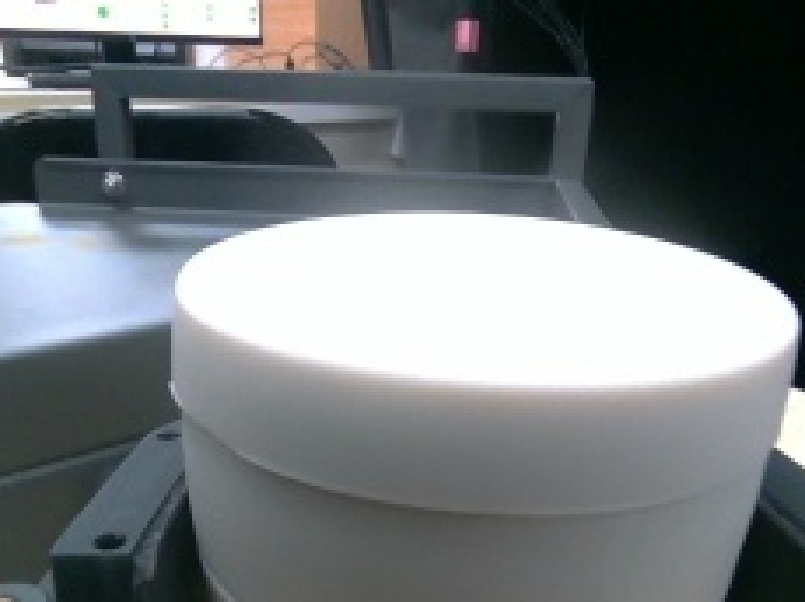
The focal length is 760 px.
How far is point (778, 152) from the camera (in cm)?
120.2
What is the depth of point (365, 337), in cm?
6.2
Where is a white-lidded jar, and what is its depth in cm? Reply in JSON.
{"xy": [484, 505], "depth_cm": 5.9}
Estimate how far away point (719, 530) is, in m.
0.069
